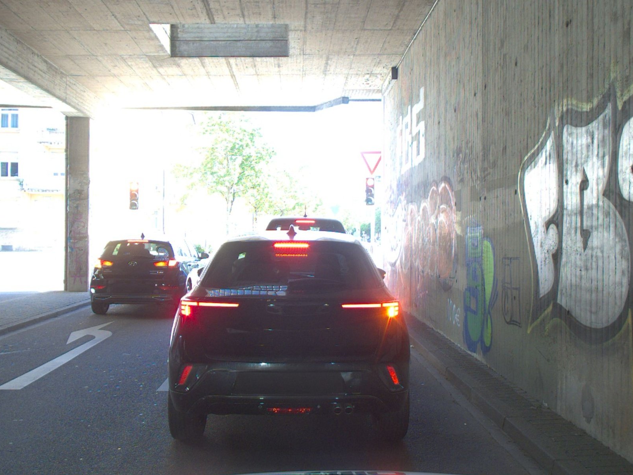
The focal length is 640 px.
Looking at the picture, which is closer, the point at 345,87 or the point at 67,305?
the point at 67,305

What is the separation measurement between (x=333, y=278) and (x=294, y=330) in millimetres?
425

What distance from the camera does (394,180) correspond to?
14332 millimetres

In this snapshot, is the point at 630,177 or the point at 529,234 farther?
the point at 529,234

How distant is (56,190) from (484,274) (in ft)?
145

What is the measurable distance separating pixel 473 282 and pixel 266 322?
4.34 metres

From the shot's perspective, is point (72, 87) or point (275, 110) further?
point (275, 110)

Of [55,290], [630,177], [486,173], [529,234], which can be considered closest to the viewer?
[630,177]

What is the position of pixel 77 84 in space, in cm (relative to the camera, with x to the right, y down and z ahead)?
(-540, -330, 1445)

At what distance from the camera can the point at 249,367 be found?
432cm

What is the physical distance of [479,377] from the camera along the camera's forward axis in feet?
21.6

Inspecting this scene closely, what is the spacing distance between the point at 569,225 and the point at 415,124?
6769 millimetres

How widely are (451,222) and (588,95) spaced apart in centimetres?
430

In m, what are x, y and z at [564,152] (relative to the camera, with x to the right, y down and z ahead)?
(2.08, -0.68, 5.34)

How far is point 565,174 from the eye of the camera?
5230mm

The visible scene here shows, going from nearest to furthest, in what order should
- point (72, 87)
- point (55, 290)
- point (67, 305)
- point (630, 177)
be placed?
point (630, 177) → point (67, 305) → point (72, 87) → point (55, 290)

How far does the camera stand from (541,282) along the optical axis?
573 centimetres

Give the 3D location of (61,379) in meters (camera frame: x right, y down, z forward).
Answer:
(-2.65, 1.41, 6.69)

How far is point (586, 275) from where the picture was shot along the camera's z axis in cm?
490

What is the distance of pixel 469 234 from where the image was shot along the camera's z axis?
817cm

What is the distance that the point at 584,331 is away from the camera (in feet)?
16.2

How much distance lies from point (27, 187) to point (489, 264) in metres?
45.6

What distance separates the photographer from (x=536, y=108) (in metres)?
5.87
